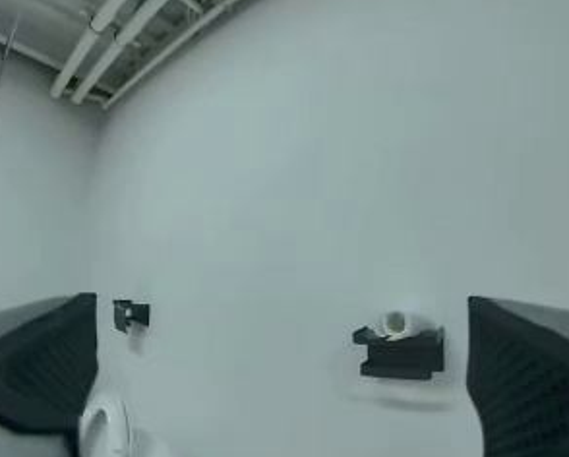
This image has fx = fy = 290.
Q: What's the length of the vector from the holder @ (399, 353) to pixel (225, 264) in cm?
A: About 59.6 centimetres apart.
Q: Where along the depth axis is pixel (101, 355), counting from the camera in cm?
A: Estimated at 146.4 centimetres.
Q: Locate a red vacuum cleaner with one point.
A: No red vacuum cleaner in view, so I can't say.
